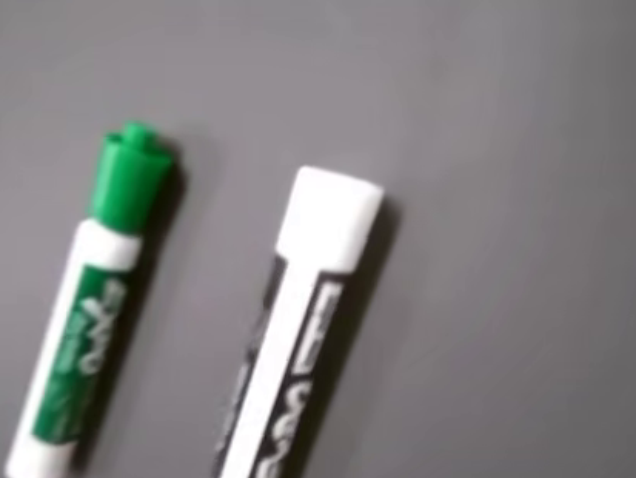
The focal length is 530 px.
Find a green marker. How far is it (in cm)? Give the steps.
Location: (134, 164)
Opposite edges: (58, 298), (116, 317)
Apparent size = sqrt((116 - 58)^2 + (317 - 298)^2) = 61 px
Physical size ≈ 1.8 cm
Depth = focal length * physical size / apparent size = 530 * 1.8 / 61 = 15.6 cm
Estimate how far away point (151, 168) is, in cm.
14.5
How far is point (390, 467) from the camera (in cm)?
13.1
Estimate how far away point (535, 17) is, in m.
0.103
